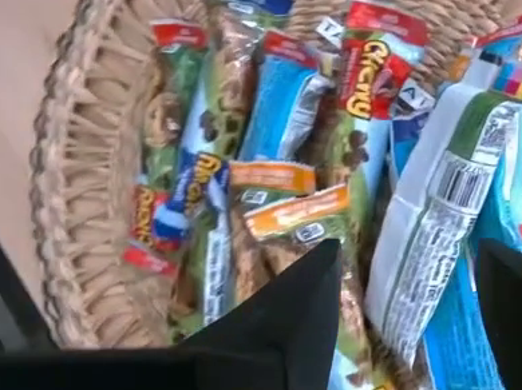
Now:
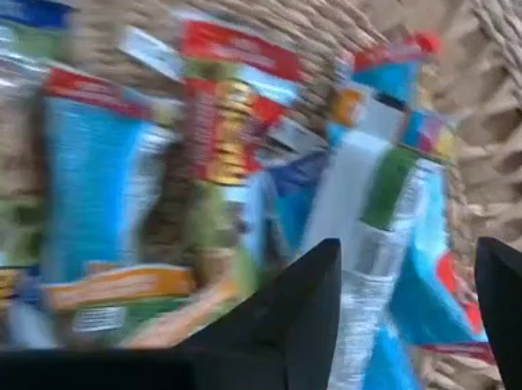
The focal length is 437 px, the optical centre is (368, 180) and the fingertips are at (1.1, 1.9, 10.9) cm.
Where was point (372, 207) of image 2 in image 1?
[459, 139]
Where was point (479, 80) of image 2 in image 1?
out of view
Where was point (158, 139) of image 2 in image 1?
[321, 83]
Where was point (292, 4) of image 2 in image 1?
[437, 0]
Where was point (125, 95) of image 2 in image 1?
[307, 50]
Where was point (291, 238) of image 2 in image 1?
[398, 173]
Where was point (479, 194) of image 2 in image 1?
out of view
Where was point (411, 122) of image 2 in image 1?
[502, 71]
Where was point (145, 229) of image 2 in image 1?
[299, 148]
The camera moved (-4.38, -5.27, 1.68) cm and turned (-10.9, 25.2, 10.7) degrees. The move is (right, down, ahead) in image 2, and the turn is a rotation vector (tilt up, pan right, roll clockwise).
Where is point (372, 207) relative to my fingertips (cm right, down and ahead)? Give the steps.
Match in image 1: (459, 139)
Lens distortion: small
Corrected for the turn = (459, 139) rotated by (10.9, -25.2, -10.7) degrees = (246, 52)
Shift in y = 52 − 207 = -155 px
Pixels from centre = 52 − 180 = -128 px
Depth = (focal length × move down − pixels from centre × move ahead) ÷ shift = (437 × (-5.27) − (-128) × 1.68) ÷ (-155) = (-2302.99 − (-215.04)) ÷ (-155) = -2087.95 ÷ (-155) = 13.5 cm
Right of the camera = (x − centre x) × depth ÷ focal length = (372 − 368) × 13.5 ÷ 437 = 0.1 cm
Down from the camera = (y − centre y) × depth ÷ focal length = (207 − 180) × 13.5 ÷ 437 = 0.8 cm
Offset = (right, down, depth) − fingertips = (0.1, 0.8, 13.5) − (1.1, 1.9, 10.9) = (-1.0, -1.1, 2.6) cm
Would the fingertips close on that exact spot? no
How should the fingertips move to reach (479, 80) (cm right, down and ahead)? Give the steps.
Match in image 1: out of view, so can't triangulate
Estimated depth ≈ 17.2 cm
Right of the camera = (x − centre x) × depth ÷ focal length = (479 − 368) × 17.2 ÷ 437 = 4.4 cm
Down from the camera = (y − centre y) × depth ÷ focal length = (80 − 180) × 17.2 ÷ 437 = -3.9 cm
Offset = (right, down, depth) − fingertips = (4.4, -3.9, 17.2) − (1.1, 1.9, 10.9) = (3.3, -5.8, 6.3) cm
Would the fingertips close on that exact spot? no
